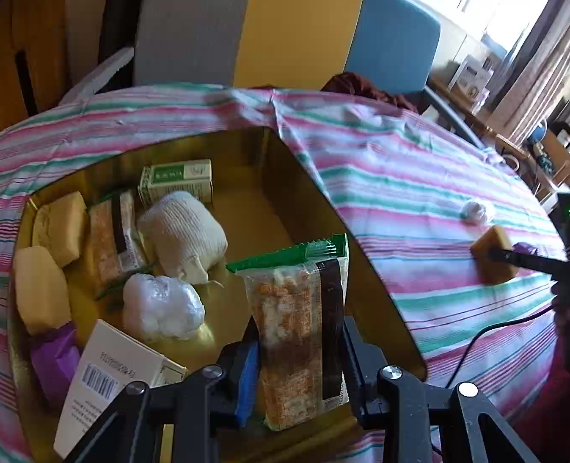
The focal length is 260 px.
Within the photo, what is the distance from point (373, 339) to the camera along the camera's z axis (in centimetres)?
18.5

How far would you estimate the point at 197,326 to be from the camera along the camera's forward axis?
0.520 ft

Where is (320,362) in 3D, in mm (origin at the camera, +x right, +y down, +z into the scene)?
(15, 57, 104)

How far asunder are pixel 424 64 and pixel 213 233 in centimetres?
111.1

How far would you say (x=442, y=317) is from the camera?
227 millimetres

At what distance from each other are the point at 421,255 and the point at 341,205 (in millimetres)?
113

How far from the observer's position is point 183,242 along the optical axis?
17.9 cm

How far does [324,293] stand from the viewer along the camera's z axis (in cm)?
9.8

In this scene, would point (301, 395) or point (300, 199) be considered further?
point (300, 199)

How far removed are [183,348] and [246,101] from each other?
361 mm

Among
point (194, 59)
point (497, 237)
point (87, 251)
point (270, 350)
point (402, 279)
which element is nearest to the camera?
point (270, 350)

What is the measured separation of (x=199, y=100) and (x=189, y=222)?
29.2 cm

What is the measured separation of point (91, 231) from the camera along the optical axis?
19.1cm

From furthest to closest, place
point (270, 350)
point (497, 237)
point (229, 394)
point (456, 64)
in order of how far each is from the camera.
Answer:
point (456, 64)
point (497, 237)
point (270, 350)
point (229, 394)

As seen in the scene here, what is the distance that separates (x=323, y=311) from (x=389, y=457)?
0.209 ft

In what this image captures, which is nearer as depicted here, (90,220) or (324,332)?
(324,332)

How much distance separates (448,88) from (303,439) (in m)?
1.482

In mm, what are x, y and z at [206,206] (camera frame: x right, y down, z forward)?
(-79, -26, 253)

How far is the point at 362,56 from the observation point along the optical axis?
774mm

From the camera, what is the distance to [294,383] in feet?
0.342

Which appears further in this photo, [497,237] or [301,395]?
[497,237]

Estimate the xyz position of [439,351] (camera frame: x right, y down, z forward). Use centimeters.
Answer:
(14.8, 11.4, 19.9)

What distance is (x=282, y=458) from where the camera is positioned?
12.4cm
